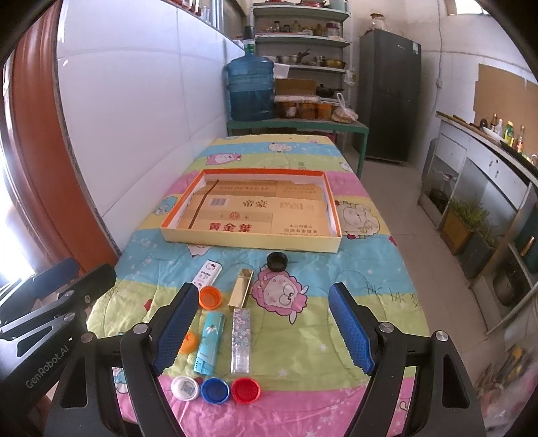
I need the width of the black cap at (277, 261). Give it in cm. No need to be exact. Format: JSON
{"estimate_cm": 3}
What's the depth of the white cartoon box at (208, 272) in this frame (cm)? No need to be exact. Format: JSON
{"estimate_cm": 28}
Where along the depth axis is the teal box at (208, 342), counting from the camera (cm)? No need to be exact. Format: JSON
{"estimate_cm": 21}
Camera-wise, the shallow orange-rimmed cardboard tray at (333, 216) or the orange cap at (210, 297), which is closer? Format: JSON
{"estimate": "orange cap"}
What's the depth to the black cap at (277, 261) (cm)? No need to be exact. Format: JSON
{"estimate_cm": 30}
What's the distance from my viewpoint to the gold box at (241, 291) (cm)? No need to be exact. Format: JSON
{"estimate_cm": 25}
